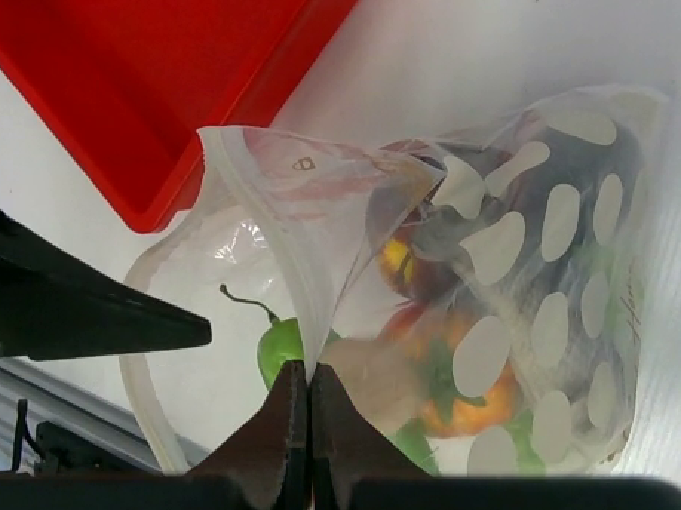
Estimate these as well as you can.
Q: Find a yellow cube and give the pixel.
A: Not in this picture.
Q: Between the surface at (82,323) and the bag at (533,279), what's the distance? Round it. Spell it out.
A: Seven inches.
